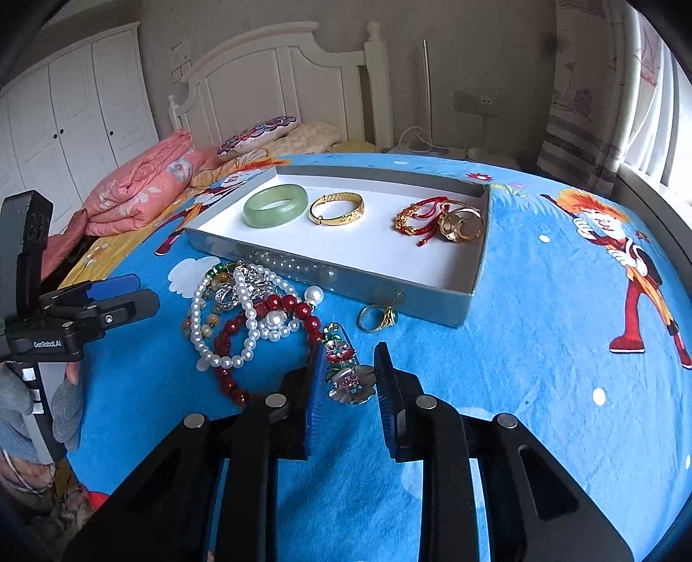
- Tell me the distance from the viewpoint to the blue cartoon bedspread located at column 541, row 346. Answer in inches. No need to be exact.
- 5in
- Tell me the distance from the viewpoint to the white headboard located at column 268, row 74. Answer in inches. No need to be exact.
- 37in
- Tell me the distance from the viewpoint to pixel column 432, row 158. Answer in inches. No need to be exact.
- 15in
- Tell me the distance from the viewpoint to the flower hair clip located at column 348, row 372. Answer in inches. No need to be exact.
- 5in
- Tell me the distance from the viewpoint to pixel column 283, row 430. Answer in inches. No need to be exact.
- 3in
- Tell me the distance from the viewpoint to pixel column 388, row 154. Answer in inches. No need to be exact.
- 17in
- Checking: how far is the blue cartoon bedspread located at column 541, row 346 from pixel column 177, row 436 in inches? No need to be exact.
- 8in
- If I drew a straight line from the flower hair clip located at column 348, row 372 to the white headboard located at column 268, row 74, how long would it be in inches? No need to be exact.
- 55in
